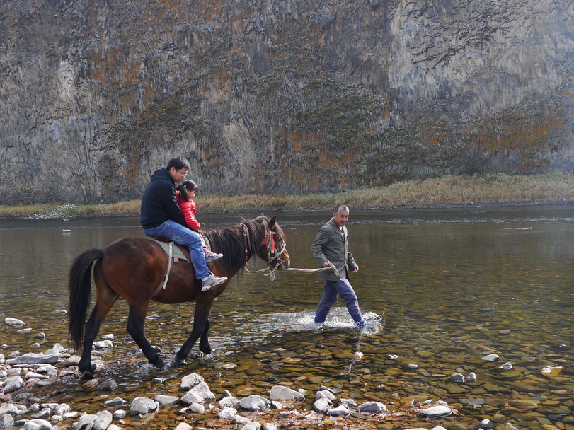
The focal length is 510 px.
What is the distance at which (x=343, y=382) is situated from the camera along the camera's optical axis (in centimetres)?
632

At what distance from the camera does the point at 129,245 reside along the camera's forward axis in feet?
23.5

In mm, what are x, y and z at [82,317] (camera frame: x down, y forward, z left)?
(1410, 6995, 2808)

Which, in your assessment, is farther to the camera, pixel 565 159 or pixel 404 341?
pixel 565 159

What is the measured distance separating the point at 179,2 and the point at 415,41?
29.5 meters

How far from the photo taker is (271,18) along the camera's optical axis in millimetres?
60835

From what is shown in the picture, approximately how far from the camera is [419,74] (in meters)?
55.9

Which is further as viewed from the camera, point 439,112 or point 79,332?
point 439,112

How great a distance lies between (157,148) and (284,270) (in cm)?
5297

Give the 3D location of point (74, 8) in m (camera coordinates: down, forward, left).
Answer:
(-26.57, 63.61, 27.36)

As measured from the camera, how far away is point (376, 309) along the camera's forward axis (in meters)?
10.4

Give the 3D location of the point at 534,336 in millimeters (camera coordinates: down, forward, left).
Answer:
(1843, 8107, -3774)

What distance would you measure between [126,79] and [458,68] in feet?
127

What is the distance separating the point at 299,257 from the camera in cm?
1835

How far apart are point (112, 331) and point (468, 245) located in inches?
598

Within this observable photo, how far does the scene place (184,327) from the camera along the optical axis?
9462 millimetres

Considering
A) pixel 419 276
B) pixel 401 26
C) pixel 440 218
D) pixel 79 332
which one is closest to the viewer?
pixel 79 332

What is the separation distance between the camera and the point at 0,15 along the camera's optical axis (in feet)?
212

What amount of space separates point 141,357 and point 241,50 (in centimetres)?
5712

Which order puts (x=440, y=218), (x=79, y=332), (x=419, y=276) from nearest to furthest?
(x=79, y=332)
(x=419, y=276)
(x=440, y=218)

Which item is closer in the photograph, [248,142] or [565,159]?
[565,159]

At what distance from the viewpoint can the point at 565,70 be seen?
51.0 meters

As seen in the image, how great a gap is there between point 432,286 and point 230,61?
52189 millimetres
